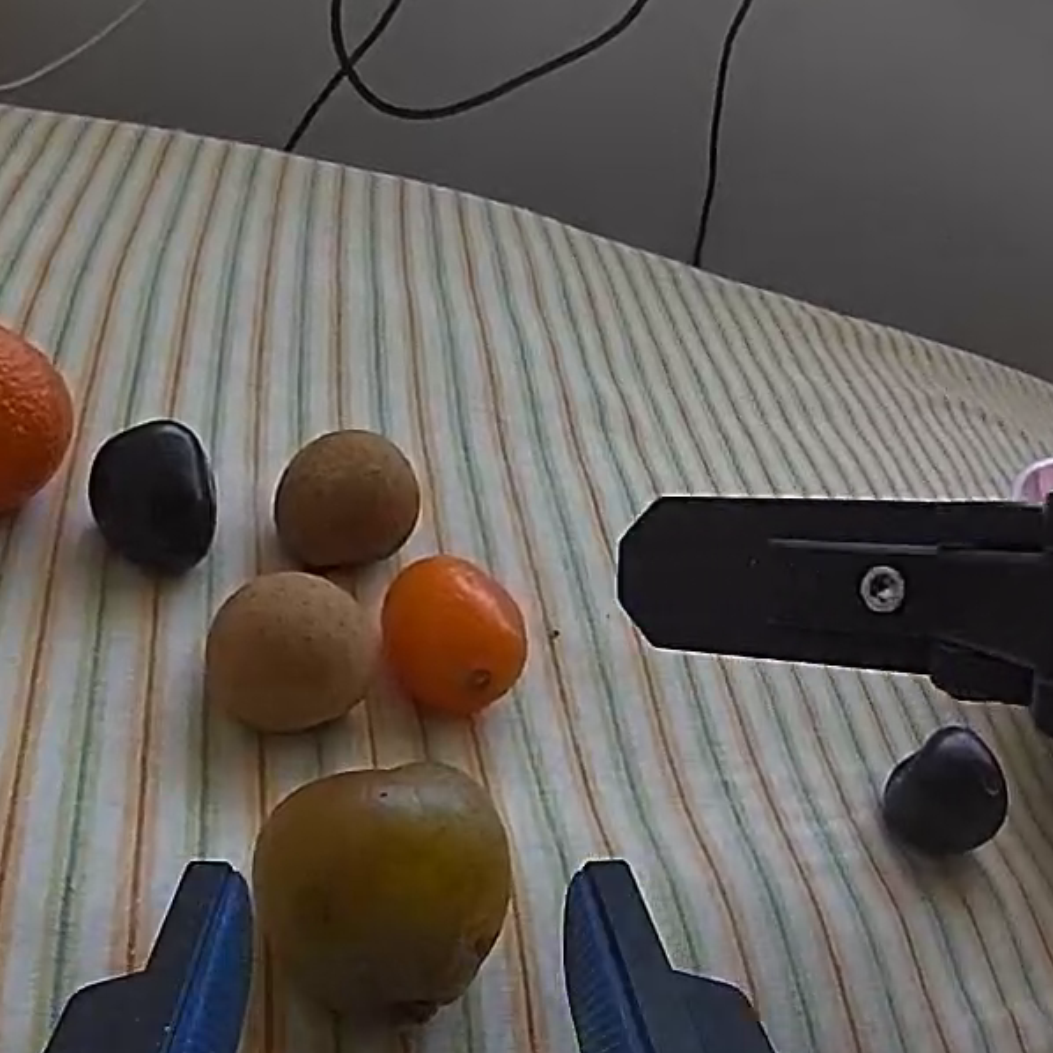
If the dark plum near (154,493) gets towed away from the middle of the image, which side goes last, right or left?
Answer: Right
Which edge should a side-to-side scan start from, left or right, if the dark plum near (154,493) is meant to come after the greenish-brown fruit near (382,890)?
Answer: Right
Taking image rows numbered from the top, is the row of the dark plum near (154,493) minus the row of the greenish-brown fruit near (382,890) negative or positive?
Answer: Negative
